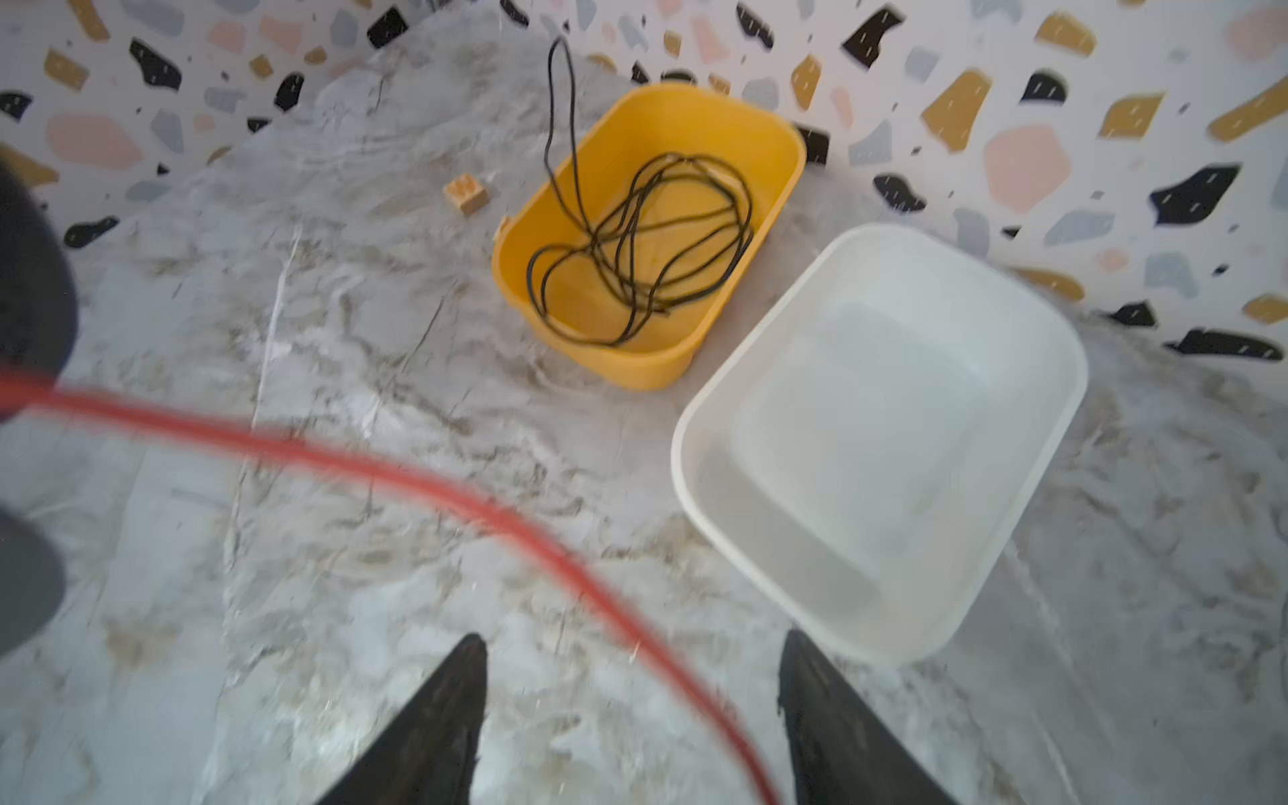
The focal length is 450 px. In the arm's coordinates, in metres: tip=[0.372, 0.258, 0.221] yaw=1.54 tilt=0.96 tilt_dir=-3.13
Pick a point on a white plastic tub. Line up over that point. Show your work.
White plastic tub: pixel (869, 434)
Going straight down, the gripper lands at: (648, 656)
Error right in the picture ≈ 0.158 m
Error up in the picture ≈ 0.127 m
Picture right, in the arm's axes = (cos(yaw), sin(yaw)) = (cos(1.54), sin(1.54)) = (0.031, 1.000)
Picture up, in the arm's axes = (-sin(yaw), cos(yaw)) = (-1.000, 0.031)
Move = error right × picture right + error up × picture up = 0.158 × (0.031, 1.000) + 0.127 × (-1.000, 0.031) = (-0.122, 0.162) m
Goal = tip + move = (0.372, 0.258) + (-0.122, 0.162) = (0.250, 0.420) m
Distance to move = √((-0.122)² + 0.162²) = 0.203 m
Lined up already (within 0.02 m)? 0.203 ≥ 0.02, so no
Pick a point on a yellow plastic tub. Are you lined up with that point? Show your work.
Yellow plastic tub: pixel (664, 119)
Going straight down, the gripper lands at: (648, 656)
Error right in the picture ≈ 0.025 m
Error up in the picture ≈ 0.391 m
Picture right, in the arm's axes = (cos(yaw), sin(yaw)) = (cos(1.54), sin(1.54)) = (0.031, 1.000)
Picture up, in the arm's axes = (-sin(yaw), cos(yaw)) = (-1.000, 0.031)
Move = error right × picture right + error up × picture up = 0.025 × (0.031, 1.000) + 0.391 × (-1.000, 0.031) = (-0.390, 0.037) m
Goal = tip + move = (0.372, 0.258) + (-0.390, 0.037) = (-0.018, 0.295) m
Distance to move = √((-0.390)² + 0.037²) = 0.392 m
Lined up (within 0.02 m)? 0.392 ≥ 0.02, so no
